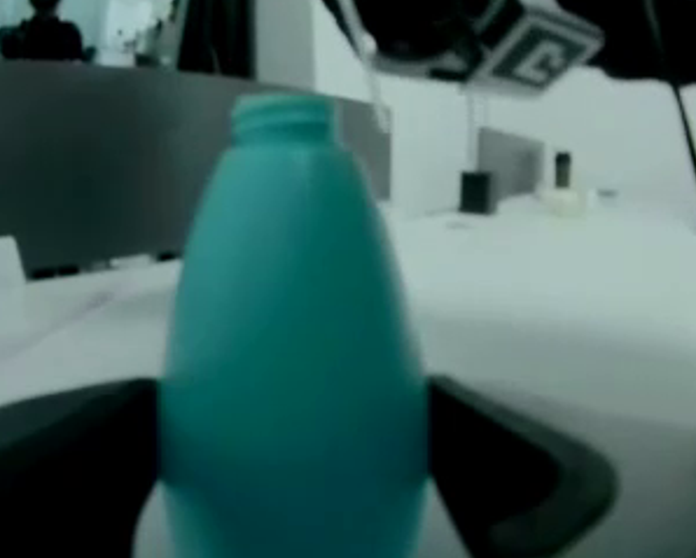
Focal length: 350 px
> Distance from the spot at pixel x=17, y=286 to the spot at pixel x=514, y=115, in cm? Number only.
176.1
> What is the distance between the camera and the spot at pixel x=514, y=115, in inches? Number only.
56.1
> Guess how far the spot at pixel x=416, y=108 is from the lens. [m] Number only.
1.093
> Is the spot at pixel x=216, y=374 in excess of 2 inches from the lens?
yes
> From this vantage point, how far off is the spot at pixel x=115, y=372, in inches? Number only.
7.7
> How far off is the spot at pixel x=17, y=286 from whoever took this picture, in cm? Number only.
28.8
